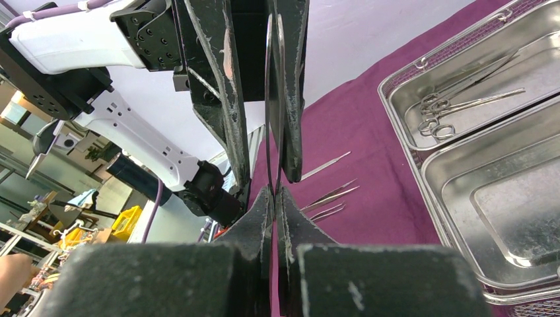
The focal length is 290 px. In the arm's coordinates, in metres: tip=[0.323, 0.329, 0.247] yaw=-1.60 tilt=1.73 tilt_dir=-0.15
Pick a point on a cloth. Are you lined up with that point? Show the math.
Cloth: at (384, 218)
Where the gripper would land, going straight down: below the picture
Gap right in the picture ≈ -0.001 m
Gap up in the picture ≈ 0.136 m
Picture right, in the arm's axes = (cos(yaw), sin(yaw)) = (cos(-1.60), sin(-1.60)) = (-0.029, -1.000)
Picture up, in the arm's axes = (-sin(yaw), cos(yaw)) = (1.000, -0.029)
Move = gap right · picture right + gap up · picture up = -0.001 · (-0.029, -1.000) + 0.136 · (1.000, -0.029) = (0.136, -0.003) m
Target = tip + move = (0.323, 0.329) + (0.136, -0.003) = (0.459, 0.326) m
Distance to move = √(0.136² + (-0.003)²) = 0.136 m
Lined up (within 0.02 m)? 0.136 ≥ 0.02, so no
